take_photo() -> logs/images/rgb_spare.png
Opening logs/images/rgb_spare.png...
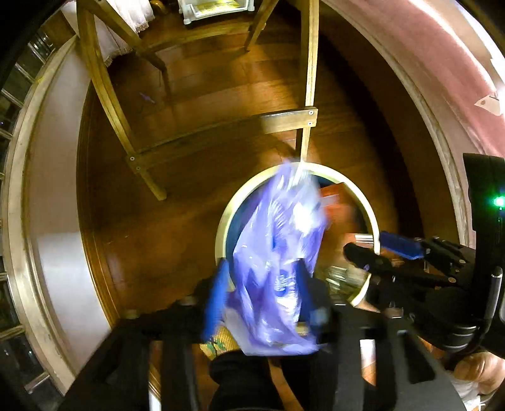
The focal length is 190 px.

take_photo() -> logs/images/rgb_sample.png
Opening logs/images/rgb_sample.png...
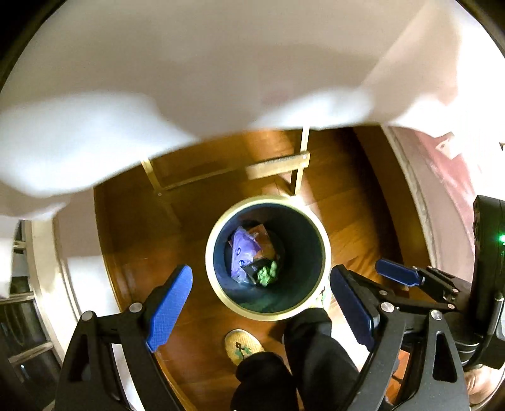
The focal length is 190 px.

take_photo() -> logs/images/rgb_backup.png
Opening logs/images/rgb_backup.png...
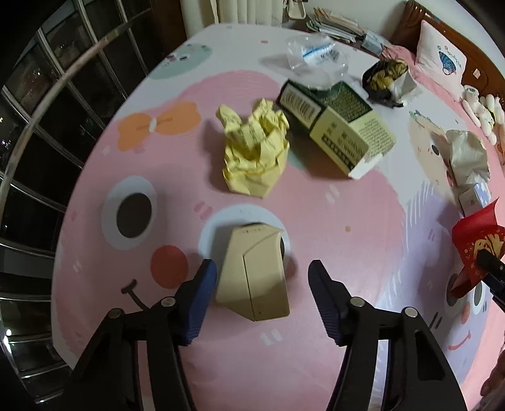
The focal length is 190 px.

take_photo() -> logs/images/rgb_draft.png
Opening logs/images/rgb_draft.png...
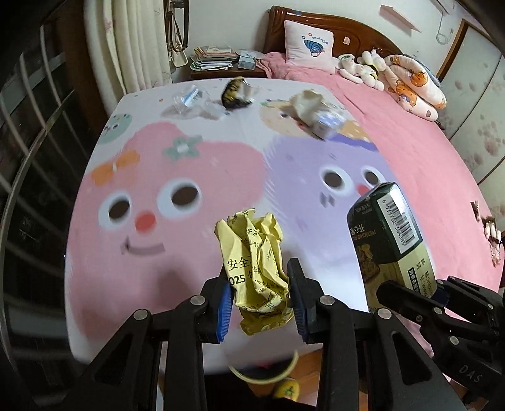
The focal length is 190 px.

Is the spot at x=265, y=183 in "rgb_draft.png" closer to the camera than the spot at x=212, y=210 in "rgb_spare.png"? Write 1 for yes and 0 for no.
1
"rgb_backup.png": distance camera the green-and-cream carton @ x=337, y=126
Approximately 12.5 cm.
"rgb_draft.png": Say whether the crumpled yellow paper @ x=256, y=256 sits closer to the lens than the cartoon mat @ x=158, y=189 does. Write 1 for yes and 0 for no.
1
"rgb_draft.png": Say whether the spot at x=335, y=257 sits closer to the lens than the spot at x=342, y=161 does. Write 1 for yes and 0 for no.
1
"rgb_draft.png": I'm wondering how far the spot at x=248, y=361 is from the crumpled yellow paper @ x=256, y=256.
Approximately 16.9 cm.
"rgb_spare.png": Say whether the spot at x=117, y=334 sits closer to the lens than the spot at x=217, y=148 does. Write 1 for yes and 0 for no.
1
